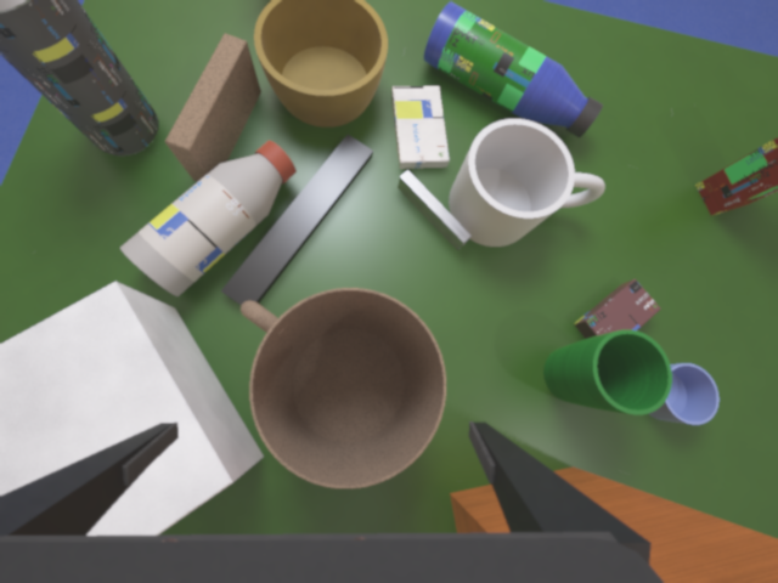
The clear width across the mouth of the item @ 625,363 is 4.6 cm.
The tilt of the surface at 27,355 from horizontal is 0°.
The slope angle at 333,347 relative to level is 0°.
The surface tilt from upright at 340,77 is 90°.
